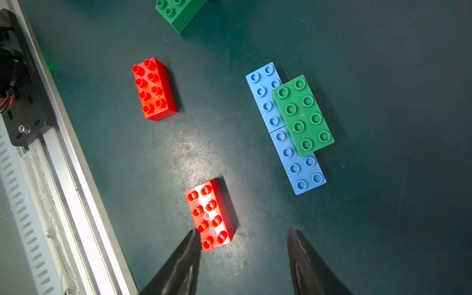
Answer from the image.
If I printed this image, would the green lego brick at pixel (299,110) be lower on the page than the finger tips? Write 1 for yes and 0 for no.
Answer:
0
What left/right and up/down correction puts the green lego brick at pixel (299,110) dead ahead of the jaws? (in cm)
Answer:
Right 6 cm, up 5 cm
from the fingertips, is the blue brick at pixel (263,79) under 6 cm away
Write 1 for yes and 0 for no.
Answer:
0
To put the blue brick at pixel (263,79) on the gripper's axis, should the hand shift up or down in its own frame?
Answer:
Up
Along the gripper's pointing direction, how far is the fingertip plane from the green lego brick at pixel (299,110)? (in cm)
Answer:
9 cm
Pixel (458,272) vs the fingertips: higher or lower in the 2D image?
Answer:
Lower
